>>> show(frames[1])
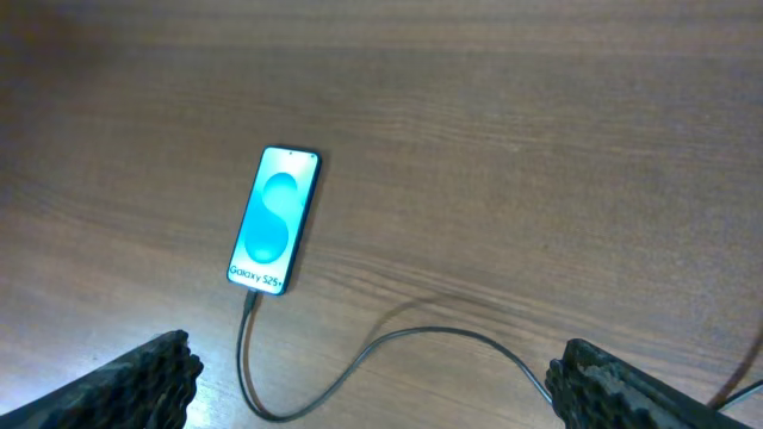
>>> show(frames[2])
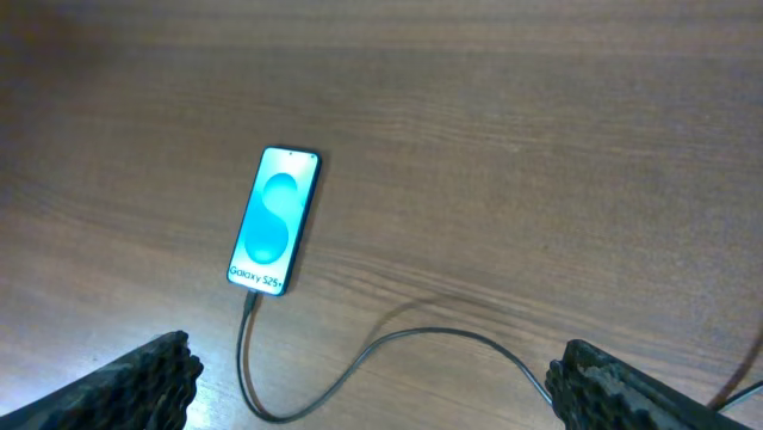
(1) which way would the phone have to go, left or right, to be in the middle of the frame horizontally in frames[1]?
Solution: right
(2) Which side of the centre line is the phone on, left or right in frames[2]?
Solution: left
